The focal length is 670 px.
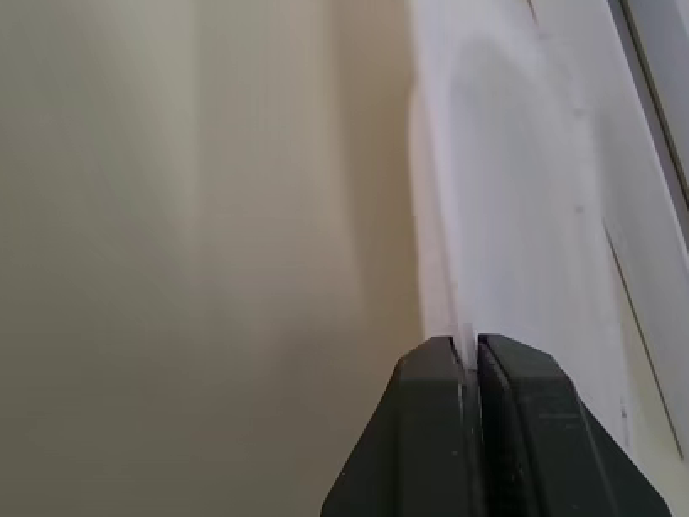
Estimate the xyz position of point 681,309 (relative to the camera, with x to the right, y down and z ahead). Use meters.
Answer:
(0.104, 0.015, 0.196)

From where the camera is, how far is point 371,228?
4.65 inches

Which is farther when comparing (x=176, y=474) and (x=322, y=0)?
(x=322, y=0)

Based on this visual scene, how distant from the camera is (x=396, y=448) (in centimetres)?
6.7

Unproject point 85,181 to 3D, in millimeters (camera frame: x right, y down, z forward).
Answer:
(-32, -9, 85)

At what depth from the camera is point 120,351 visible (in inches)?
3.22

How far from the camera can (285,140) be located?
111 millimetres

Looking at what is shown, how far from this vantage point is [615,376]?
0.591ft

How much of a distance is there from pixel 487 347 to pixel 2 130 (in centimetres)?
6.7

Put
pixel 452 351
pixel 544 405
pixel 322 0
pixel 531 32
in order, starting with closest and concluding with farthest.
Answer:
pixel 544 405 → pixel 452 351 → pixel 322 0 → pixel 531 32

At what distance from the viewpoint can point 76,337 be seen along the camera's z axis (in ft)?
0.258

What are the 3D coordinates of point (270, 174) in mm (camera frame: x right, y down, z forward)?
(-11, -13, 107)

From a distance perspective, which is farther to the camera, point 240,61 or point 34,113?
point 240,61

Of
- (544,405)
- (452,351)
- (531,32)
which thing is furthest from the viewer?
(531,32)

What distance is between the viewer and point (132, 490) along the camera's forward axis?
77 millimetres

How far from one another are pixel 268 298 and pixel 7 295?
0.035 m

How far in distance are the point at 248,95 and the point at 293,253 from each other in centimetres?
2.6

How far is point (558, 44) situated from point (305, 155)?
0.119 meters

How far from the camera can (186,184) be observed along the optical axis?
0.095m

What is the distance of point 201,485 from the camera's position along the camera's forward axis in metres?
0.083

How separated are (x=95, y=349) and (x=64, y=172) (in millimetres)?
22

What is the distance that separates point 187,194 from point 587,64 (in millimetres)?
145
